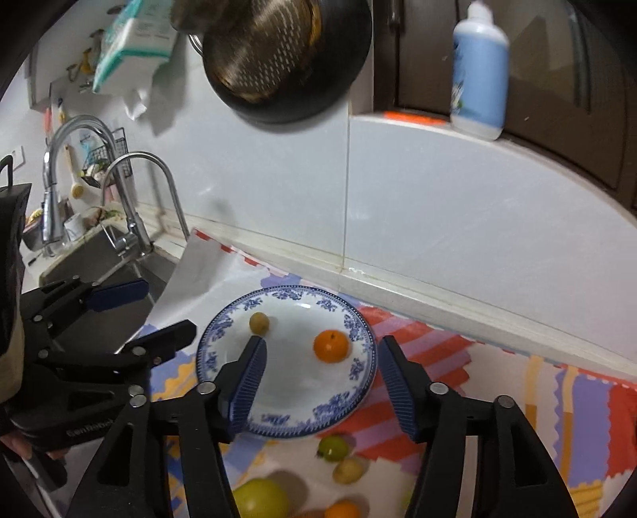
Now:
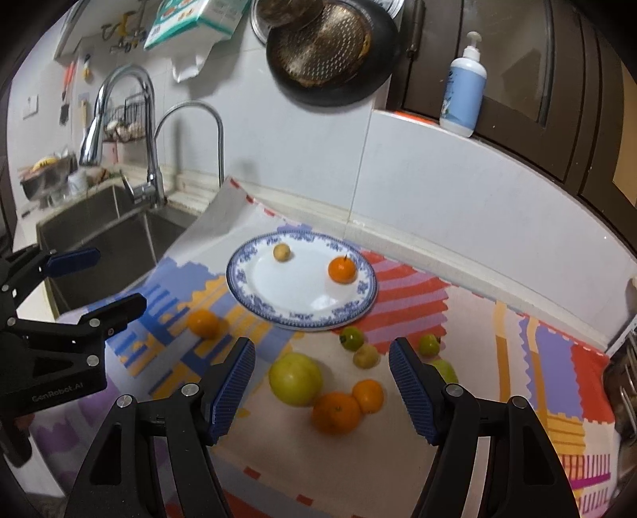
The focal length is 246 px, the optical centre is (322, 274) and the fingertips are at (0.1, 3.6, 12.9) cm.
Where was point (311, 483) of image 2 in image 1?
out of view
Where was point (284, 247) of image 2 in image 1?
[260, 317]
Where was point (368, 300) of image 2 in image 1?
[362, 389]
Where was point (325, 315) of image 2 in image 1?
[303, 418]
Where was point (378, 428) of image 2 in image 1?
out of view
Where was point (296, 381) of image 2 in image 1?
[261, 508]
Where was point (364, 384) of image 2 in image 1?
[341, 507]
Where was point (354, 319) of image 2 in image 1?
[340, 421]
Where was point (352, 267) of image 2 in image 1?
[343, 344]
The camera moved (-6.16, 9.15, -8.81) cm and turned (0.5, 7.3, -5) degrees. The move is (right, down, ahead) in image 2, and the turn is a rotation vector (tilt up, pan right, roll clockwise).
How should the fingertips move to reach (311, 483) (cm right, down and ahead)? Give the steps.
Same point in image 1: out of view, so can't triangulate
Depth by eye ≈ 15.2 cm
Right of the camera ≈ -0.9 cm
Down from the camera ≈ 17.8 cm
From the fingertips = (right, down, depth) - fingertips = (-0.9, 17.8, 15.2) - (0.1, 3.6, 12.9) = (-1.0, 14.2, 2.3) cm
Is that point where the fingertips would close? no
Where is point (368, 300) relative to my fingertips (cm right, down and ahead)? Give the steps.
Same point in image 1: (362, 389)
Lens distortion: too large to triangulate
Depth by eye ≈ 32.4 cm
Right of the camera ≈ 6.2 cm
Down from the camera ≈ 3.5 cm
From the fingertips = (right, down, depth) - fingertips = (6.2, 3.5, 32.4) - (0.1, 3.6, 12.9) = (6.1, -0.1, 19.5) cm
Is that point where the fingertips would close? no
